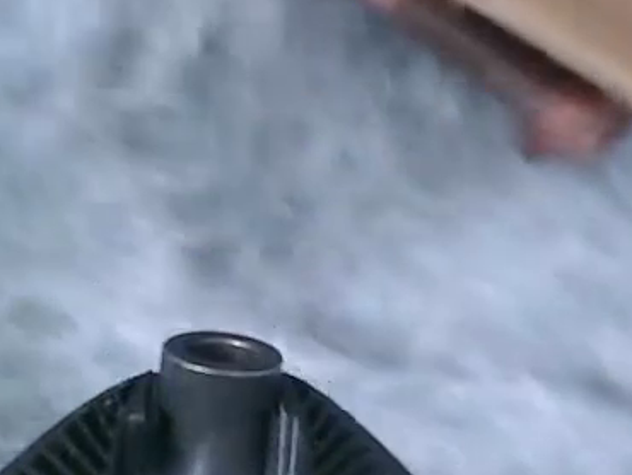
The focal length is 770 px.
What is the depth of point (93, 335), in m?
0.169
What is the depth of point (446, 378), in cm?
17.5
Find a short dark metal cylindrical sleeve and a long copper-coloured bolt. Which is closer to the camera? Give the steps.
Short dark metal cylindrical sleeve: at (217, 392), depth ≈ 10.9 cm
Long copper-coloured bolt: at (571, 120), depth ≈ 13.2 cm
Compare the depths: 10.9 < 13.2
Answer: short dark metal cylindrical sleeve
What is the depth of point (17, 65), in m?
0.137
